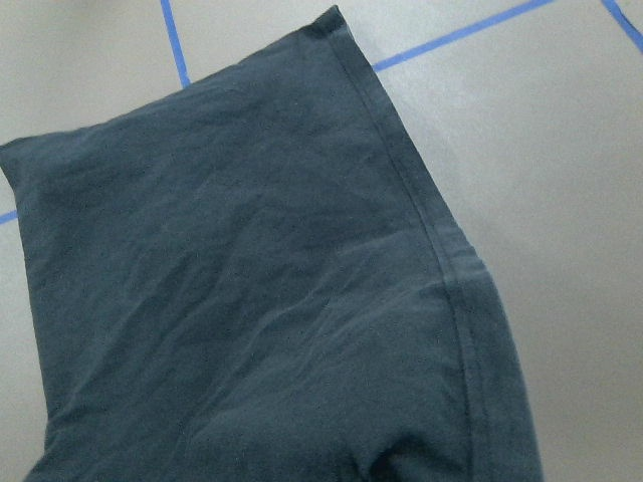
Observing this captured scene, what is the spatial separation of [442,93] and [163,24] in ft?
1.067

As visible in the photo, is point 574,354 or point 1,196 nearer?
point 574,354

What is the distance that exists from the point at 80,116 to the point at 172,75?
10.9 cm

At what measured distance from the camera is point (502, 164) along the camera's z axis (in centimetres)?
38.1

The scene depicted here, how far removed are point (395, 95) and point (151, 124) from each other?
0.242 meters

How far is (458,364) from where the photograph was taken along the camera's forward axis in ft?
1.021

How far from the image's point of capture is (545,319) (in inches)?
13.05

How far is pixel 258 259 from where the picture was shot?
38.8 centimetres

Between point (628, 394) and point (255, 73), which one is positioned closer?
point (628, 394)

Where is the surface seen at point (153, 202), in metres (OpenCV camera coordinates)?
(-0.158, -0.035, 0.433)

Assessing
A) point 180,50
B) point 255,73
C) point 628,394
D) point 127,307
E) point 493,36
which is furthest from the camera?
point 180,50

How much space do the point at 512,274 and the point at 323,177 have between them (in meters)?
0.173

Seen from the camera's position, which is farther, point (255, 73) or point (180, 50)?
point (180, 50)

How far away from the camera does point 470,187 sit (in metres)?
0.379

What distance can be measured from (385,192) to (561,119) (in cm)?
15.6

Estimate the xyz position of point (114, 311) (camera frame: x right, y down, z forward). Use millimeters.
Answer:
(-181, 63, 402)

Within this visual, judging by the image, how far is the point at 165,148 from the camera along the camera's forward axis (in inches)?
17.79

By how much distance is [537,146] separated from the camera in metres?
0.380

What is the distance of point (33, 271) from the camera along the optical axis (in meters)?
0.433

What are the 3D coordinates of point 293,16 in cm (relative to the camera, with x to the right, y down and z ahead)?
(-3.0, -23.4, 48.7)

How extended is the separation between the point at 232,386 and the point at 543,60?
1.242ft

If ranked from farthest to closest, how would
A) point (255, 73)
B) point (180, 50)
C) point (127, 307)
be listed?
point (180, 50) > point (255, 73) > point (127, 307)

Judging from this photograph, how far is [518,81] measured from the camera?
1.327ft
